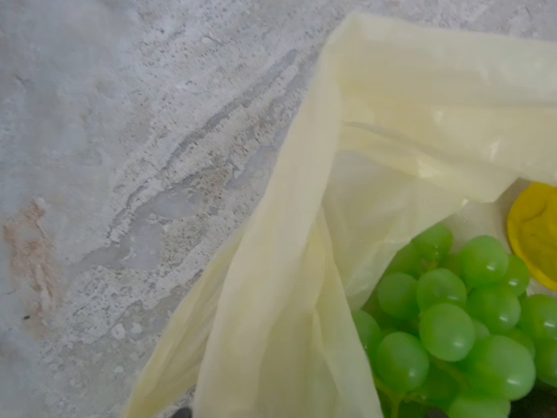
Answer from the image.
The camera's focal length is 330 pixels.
Query: What's the range from the camera to the spot at (62, 102)?
1) 8cm
2) 12cm
3) 18cm
Result: 3
Query: How much extra depth does the spot at (275, 7) have over the spot at (222, 246)?
1) 3cm
2) 2cm
Result: 1
Query: Please tell me the depth of the spot at (49, 295) as seen from the camera.
1) 60cm
2) 117cm
3) 16cm
4) 31cm
Result: 3
Query: If I'm looking through this camera, how far away is the spot at (469, 338)?
1) 10cm
2) 7cm
3) 14cm
Result: 1
Query: What distance separates the spot at (18, 192) from the camera?
1) 17cm
2) 6cm
3) 27cm
4) 10cm
Result: 1
